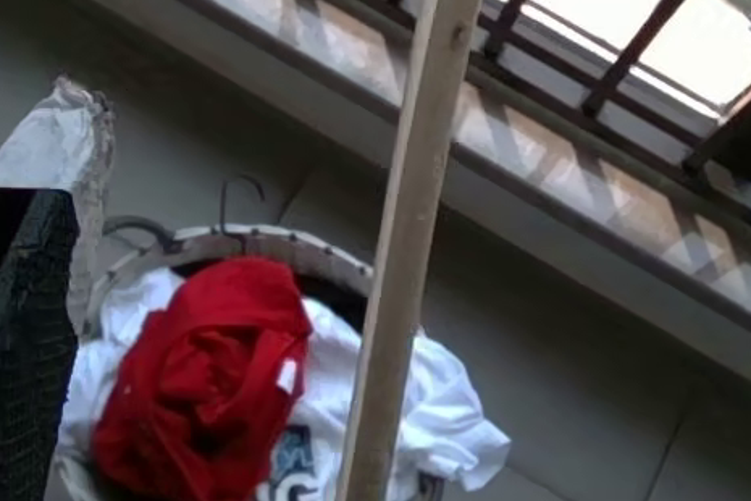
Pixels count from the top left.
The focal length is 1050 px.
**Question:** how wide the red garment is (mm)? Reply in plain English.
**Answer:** The real width of the red garment is roughly 147 millimeters.

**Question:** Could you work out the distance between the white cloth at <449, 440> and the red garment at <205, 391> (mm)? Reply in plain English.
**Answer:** The white cloth at <449, 440> and the red garment at <205, 391> are 222 millimeters apart.

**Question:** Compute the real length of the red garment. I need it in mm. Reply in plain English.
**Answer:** The real-world length of the red garment comes to approximately 221 millimeters.

